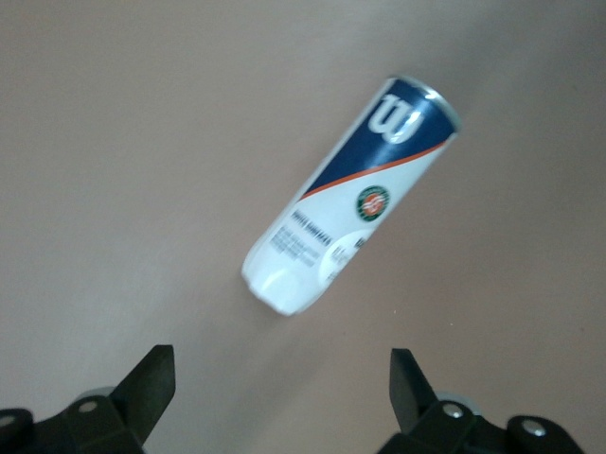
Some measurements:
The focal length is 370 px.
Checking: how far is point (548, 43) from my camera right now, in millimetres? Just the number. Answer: 339
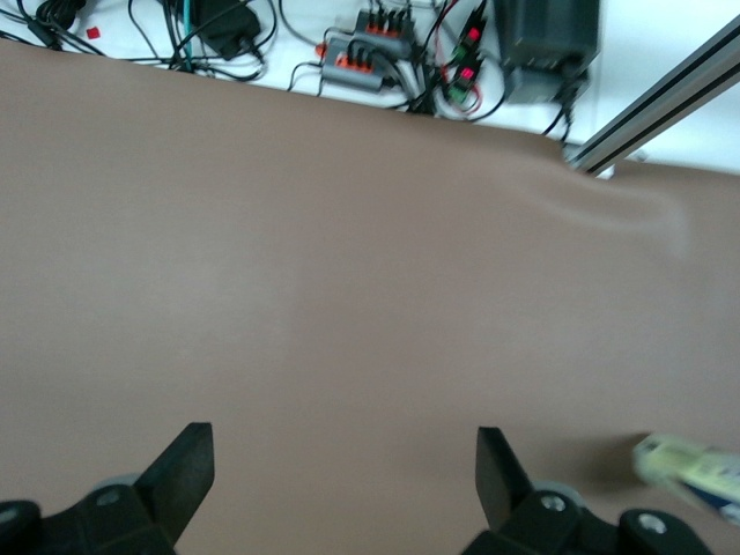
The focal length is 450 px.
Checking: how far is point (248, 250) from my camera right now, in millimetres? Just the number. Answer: 663
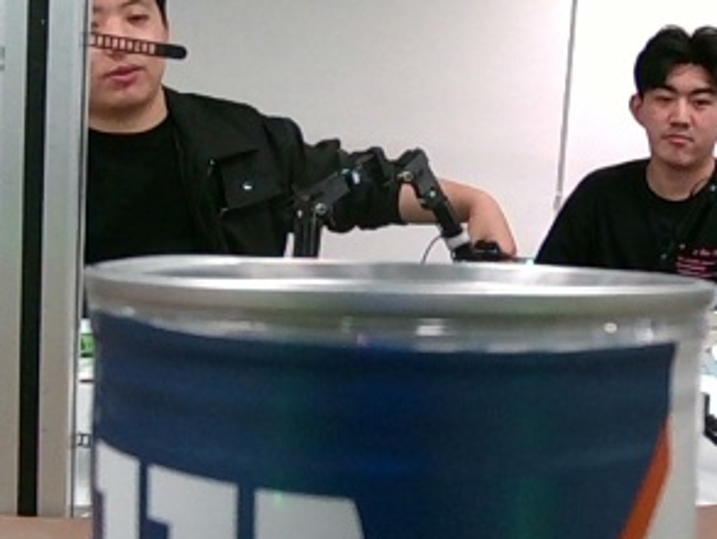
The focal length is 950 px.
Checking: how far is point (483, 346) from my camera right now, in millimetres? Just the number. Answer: 88
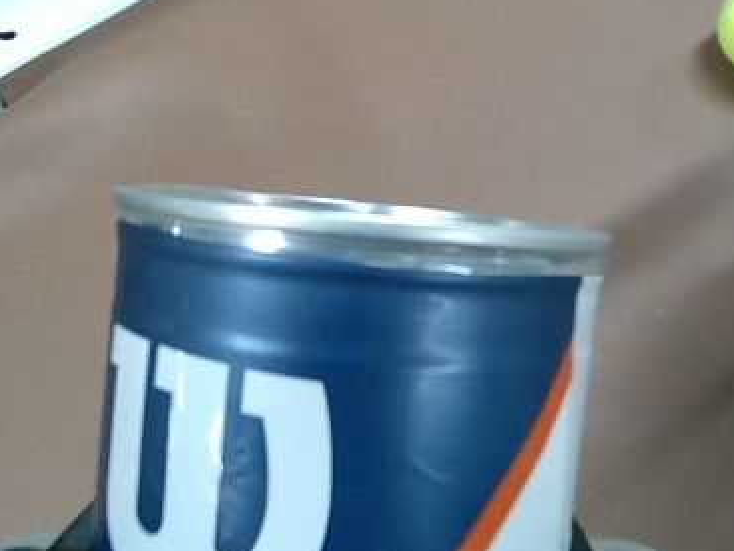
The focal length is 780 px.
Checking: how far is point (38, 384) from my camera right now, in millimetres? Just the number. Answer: 437
